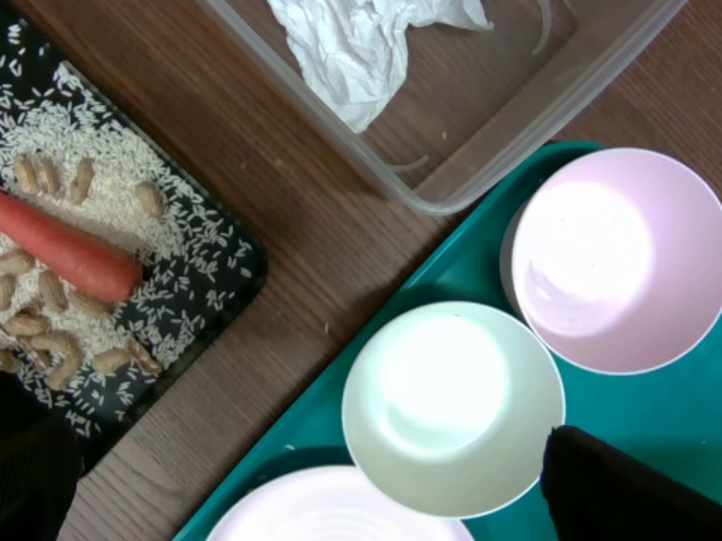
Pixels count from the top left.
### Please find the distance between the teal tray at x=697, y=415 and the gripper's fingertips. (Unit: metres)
about 0.329 m

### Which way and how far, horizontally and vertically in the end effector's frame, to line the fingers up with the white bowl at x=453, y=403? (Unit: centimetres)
right: 8.6 cm, down: 13.0 cm

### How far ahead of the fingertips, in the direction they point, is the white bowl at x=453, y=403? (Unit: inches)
about 6.3 in

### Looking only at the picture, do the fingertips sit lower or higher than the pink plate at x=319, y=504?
higher

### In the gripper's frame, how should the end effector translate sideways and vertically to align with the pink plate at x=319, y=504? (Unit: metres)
right: 0.005 m, down: 0.194 m

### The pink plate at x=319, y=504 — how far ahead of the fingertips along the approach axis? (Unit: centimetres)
about 14.0 cm

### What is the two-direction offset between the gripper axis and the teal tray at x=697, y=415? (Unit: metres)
right: 0.244 m, down: 0.145 m

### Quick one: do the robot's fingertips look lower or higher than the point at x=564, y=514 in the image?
higher

